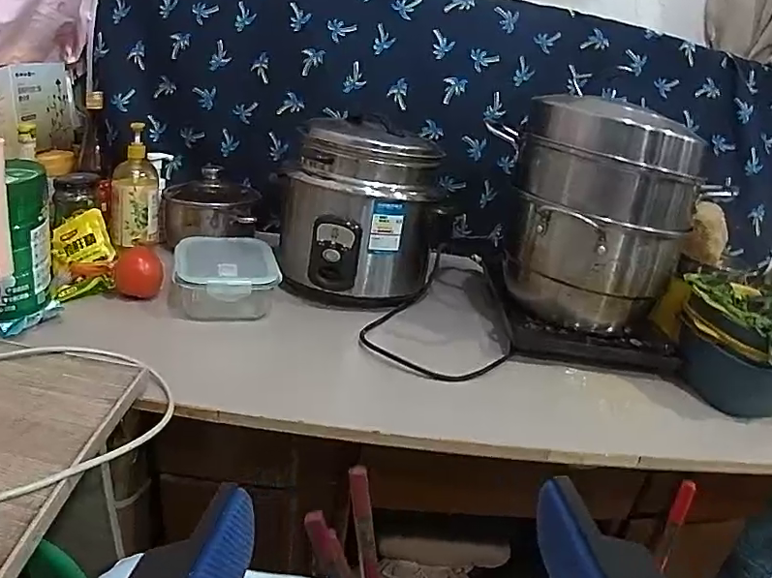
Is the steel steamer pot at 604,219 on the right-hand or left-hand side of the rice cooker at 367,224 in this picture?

right

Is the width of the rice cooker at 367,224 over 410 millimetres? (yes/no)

no

